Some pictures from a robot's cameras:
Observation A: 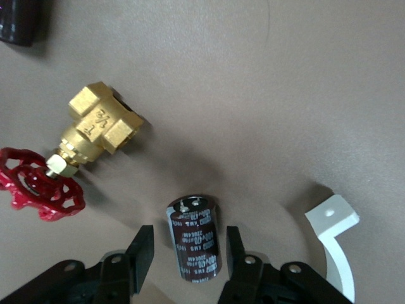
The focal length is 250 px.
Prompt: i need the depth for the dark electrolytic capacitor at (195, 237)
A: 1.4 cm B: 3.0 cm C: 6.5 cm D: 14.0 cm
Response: D

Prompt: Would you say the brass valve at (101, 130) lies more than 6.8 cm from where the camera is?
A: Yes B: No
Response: A

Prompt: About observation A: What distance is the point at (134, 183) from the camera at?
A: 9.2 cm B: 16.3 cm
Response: B

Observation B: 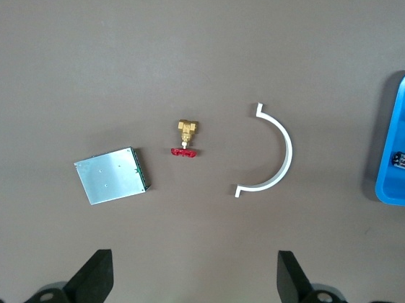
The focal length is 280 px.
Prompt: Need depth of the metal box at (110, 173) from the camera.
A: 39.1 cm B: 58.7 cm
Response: B

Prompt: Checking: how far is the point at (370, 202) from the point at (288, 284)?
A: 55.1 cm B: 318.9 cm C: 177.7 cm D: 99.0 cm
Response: A

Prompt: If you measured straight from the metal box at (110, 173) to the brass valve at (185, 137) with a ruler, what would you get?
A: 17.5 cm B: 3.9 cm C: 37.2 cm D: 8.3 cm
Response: A

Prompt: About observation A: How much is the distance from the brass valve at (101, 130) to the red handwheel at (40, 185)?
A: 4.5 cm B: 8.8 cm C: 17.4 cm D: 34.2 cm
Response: A

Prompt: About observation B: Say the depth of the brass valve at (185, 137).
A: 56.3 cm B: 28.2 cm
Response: A

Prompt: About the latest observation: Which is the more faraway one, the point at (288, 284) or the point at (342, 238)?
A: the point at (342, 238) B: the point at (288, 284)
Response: A

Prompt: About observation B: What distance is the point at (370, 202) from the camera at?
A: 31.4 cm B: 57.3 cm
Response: B

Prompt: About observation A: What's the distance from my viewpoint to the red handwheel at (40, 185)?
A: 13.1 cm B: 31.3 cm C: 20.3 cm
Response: A

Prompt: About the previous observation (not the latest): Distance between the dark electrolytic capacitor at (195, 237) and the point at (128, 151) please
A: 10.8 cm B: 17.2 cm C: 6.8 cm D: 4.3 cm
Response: C

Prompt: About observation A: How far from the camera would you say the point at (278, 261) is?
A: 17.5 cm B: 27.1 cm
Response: A

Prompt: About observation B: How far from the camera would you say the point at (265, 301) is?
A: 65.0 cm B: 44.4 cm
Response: A

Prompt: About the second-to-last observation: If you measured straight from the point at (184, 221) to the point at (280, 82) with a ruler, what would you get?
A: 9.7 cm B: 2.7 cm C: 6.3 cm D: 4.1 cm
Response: A

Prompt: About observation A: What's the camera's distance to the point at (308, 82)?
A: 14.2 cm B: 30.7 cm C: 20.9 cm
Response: A

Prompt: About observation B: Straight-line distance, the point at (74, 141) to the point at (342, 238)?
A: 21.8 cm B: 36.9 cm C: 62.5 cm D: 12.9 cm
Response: C

